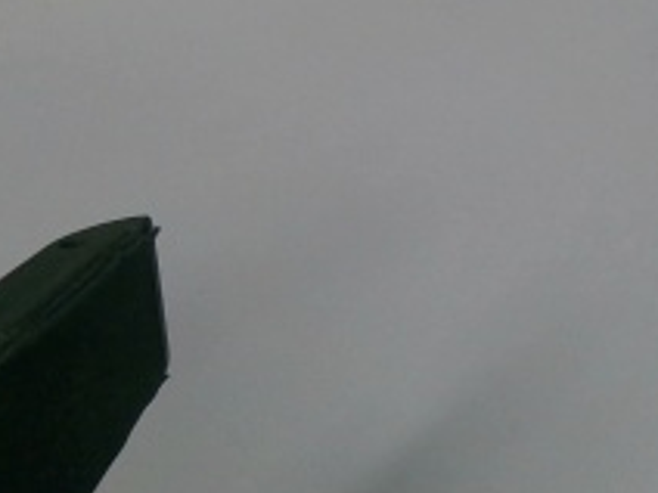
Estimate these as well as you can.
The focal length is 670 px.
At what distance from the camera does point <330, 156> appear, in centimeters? ~22.4 centimeters
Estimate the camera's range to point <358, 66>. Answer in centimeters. ~25.7 centimeters
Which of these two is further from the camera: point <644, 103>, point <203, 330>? Point <644, 103>
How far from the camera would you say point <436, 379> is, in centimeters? ~16.6 centimeters
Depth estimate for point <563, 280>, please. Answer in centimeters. ~18.4 centimeters
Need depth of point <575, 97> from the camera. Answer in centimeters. ~23.8 centimeters
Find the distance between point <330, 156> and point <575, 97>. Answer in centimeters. ~9.5 centimeters
